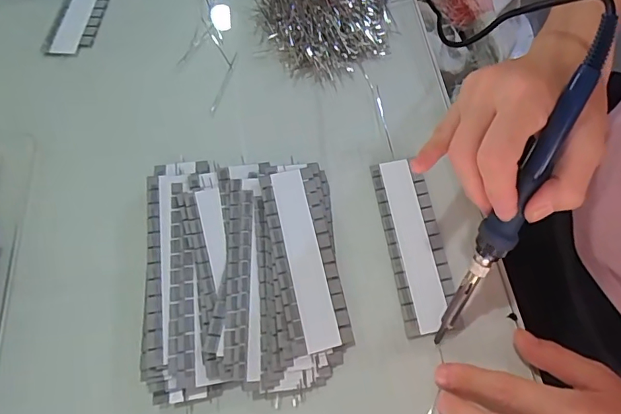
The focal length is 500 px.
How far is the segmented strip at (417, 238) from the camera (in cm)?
35.3
